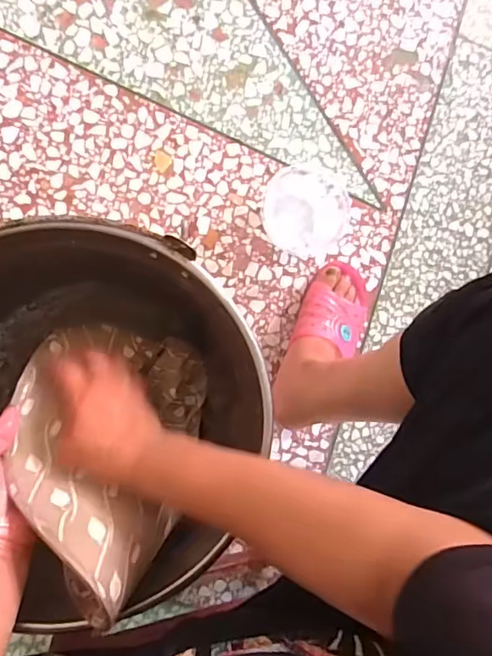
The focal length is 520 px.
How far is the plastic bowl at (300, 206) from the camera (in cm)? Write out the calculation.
Edge pixels: (304, 166), (304, 259)
True size ≈ 12.6 cm
Size in pixels = 259 - 166 = 93 px
Depth = focal length × true size / size in pixels = 520 × 12.6 / 93 = 70.5 cm
